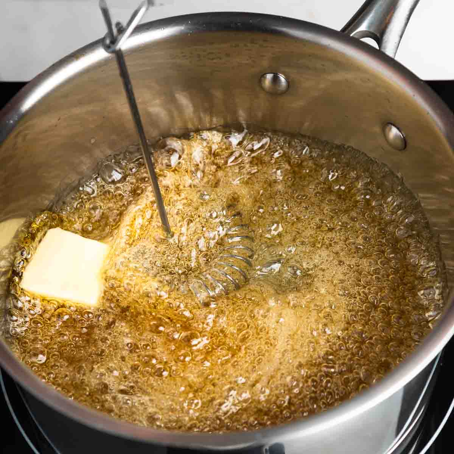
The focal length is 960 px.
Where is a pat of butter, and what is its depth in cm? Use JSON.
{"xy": [66, 268], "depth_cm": 37.7}
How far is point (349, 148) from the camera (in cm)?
41.4
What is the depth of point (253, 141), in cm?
42.5
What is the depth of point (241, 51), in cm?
38.7
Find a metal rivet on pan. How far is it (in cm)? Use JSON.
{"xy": [394, 136], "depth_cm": 38.7}
